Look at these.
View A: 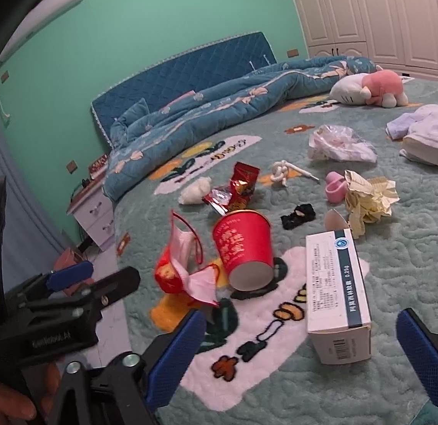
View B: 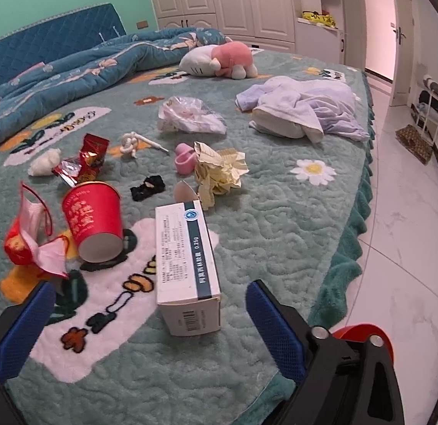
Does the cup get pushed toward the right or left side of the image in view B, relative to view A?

left

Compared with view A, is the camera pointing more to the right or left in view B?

right

